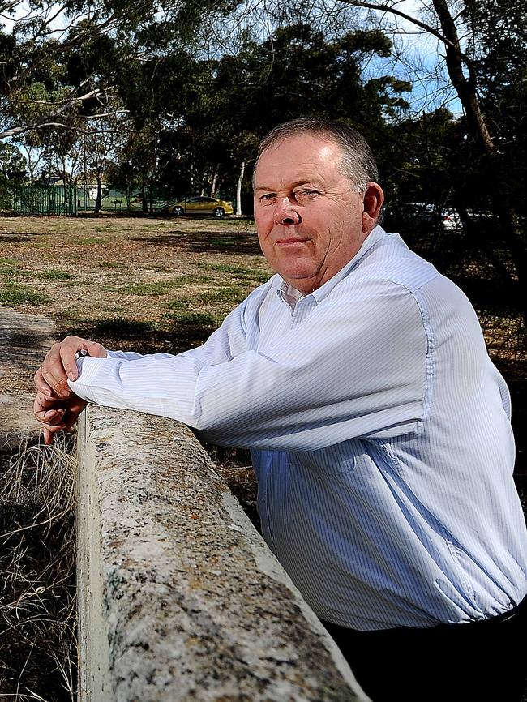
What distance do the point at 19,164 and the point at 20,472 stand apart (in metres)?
43.9

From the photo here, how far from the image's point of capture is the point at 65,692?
8.09ft

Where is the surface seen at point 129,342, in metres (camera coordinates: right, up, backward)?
(-1.41, 0.09, -8.03)

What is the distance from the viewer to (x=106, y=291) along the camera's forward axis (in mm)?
11656

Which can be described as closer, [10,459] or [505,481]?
[505,481]

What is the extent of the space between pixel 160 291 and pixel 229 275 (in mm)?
3014

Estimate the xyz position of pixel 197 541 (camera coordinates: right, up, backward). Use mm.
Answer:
(-117, -337, -1360)

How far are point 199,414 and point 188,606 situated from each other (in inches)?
27.7

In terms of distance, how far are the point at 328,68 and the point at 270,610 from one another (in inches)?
189

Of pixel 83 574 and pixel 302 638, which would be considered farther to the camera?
pixel 83 574

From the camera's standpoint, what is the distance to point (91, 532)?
1714 millimetres

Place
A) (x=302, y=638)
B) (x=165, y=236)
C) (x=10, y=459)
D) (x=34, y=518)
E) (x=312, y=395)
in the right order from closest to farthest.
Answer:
(x=302, y=638) < (x=312, y=395) < (x=34, y=518) < (x=10, y=459) < (x=165, y=236)

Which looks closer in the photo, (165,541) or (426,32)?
(165,541)

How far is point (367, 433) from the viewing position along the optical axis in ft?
5.48

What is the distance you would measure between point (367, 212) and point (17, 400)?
13.2 feet

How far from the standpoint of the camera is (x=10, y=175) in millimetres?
42312

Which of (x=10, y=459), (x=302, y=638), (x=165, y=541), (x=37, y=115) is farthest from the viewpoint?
(x=37, y=115)

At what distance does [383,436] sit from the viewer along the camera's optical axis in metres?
1.68

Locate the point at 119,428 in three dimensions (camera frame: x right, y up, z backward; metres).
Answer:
(-0.36, -0.20, -1.94)

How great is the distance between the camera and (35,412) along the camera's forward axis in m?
2.44

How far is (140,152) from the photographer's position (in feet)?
117

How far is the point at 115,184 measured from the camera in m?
45.8

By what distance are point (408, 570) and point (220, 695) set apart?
0.89 m
